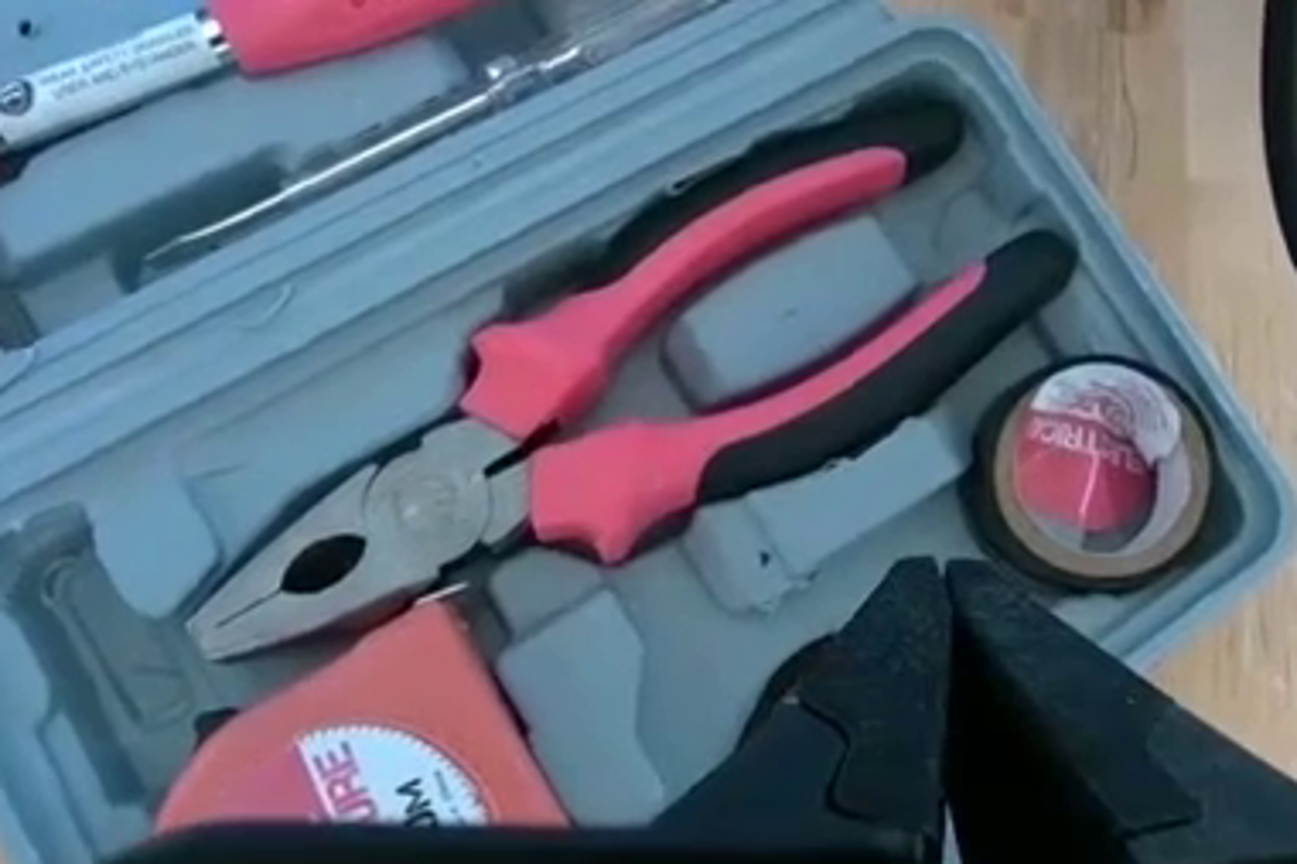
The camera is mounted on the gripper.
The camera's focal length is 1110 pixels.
How wide does the hand have to open to take the tape roll seen at x=1090, y=483? Round it.
Close to 0.04 m.
Which object, the case seen at x=209, y=384 or the tape roll seen at x=1090, y=483, has more distance to the camera?
The more distant is the tape roll.
Calculate the distance from the case seen at x=209, y=384 to the tape roll seen at x=1090, y=483. Round it.
Close to 0.15 m.
